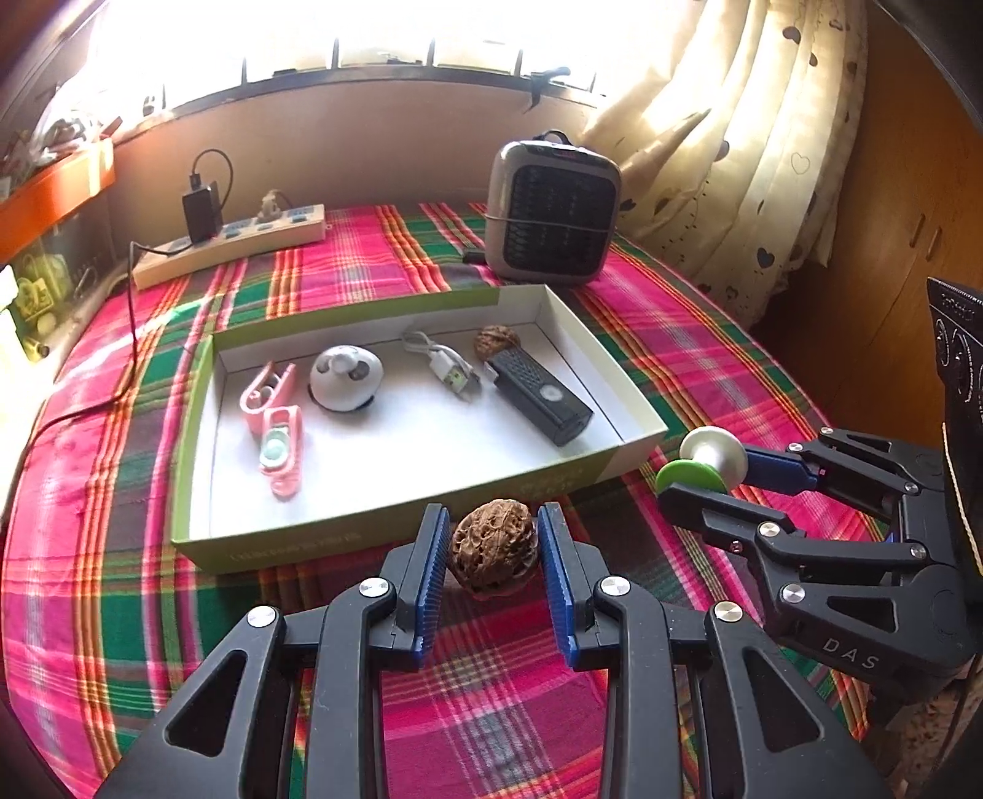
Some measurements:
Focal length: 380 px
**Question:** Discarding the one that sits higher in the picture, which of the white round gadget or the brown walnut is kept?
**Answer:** the brown walnut

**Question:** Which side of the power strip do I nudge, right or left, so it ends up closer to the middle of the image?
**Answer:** left

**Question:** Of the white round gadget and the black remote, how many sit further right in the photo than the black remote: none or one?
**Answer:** none

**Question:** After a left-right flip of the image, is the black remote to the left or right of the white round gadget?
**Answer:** left

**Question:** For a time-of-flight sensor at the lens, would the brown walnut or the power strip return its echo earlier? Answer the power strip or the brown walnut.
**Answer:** the brown walnut

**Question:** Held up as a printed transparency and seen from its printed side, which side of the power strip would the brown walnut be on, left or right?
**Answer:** right

